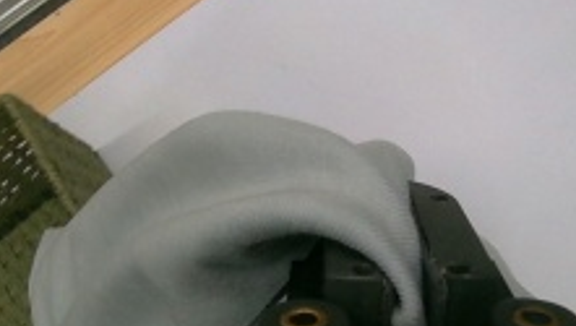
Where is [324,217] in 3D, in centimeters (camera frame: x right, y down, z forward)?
(0.6, 0.9, 9.0)

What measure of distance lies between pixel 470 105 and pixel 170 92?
0.801 feet

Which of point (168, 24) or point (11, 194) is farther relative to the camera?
point (168, 24)

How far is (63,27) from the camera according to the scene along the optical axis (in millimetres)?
532

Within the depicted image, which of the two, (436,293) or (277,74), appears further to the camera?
(277,74)

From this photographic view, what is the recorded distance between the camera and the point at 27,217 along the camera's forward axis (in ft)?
1.499

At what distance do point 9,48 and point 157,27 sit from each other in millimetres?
146

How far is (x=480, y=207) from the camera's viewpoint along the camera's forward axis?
1.365ft

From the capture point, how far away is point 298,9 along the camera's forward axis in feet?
1.594

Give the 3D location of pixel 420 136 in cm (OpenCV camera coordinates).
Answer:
(10.5, -2.0, 43.9)

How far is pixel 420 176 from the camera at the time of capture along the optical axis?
0.430m

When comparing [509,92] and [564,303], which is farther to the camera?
[509,92]

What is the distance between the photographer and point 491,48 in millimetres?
452

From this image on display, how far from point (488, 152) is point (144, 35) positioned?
30.6 centimetres

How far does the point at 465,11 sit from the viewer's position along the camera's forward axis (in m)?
0.465

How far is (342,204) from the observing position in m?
0.092
